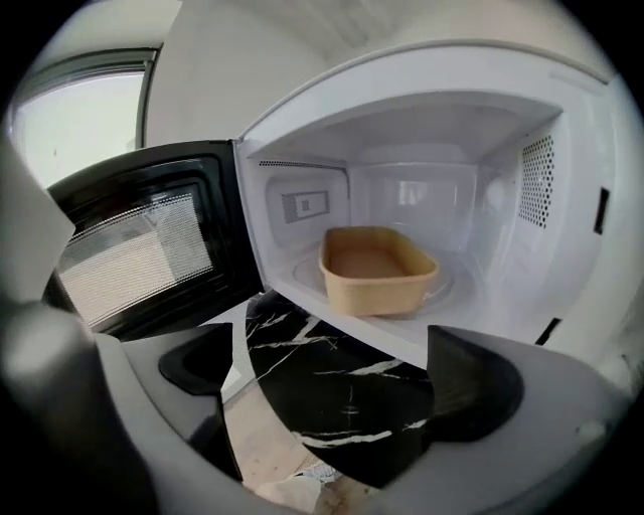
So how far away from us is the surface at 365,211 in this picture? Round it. 37cm
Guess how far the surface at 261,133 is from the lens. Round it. 13cm
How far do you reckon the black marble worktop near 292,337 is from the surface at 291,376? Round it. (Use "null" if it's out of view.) 5cm
